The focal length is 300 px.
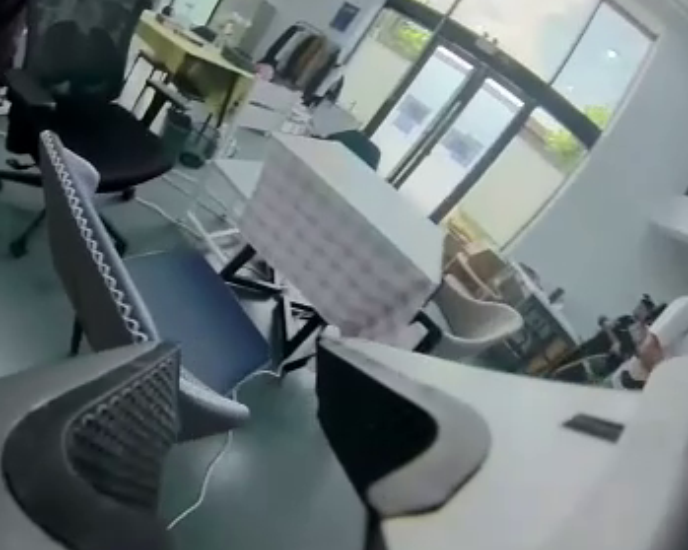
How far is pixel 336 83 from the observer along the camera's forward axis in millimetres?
3578

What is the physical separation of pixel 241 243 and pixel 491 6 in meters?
4.551

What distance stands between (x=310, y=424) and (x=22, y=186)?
159.1 centimetres

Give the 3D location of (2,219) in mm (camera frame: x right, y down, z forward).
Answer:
(-1245, -122, 639)

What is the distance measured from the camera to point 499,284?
11.251 feet

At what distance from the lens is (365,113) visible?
13.415ft

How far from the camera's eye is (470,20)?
3.202 metres

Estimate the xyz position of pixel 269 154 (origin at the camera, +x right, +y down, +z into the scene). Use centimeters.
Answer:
(-24.0, -40.1, 91.9)

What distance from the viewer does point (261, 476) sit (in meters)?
0.943

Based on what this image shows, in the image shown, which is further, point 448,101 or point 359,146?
point 448,101

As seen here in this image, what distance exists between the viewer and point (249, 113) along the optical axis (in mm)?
1111

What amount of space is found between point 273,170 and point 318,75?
11.653ft

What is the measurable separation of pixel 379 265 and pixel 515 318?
2.025ft

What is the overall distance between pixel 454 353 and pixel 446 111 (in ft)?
12.526

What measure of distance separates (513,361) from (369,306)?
2966 mm

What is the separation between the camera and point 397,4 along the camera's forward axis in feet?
11.034

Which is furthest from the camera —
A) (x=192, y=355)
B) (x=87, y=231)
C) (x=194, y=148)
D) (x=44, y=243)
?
(x=194, y=148)

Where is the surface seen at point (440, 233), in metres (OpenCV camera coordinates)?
(0.474, -0.188, 1.483)

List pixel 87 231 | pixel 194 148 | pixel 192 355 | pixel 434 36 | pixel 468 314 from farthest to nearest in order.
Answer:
pixel 434 36 → pixel 194 148 → pixel 468 314 → pixel 192 355 → pixel 87 231

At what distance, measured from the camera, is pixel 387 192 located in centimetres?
135.7

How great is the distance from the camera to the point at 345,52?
365.1 cm

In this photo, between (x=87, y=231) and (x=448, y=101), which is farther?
(x=448, y=101)

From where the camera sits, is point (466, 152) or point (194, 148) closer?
point (194, 148)
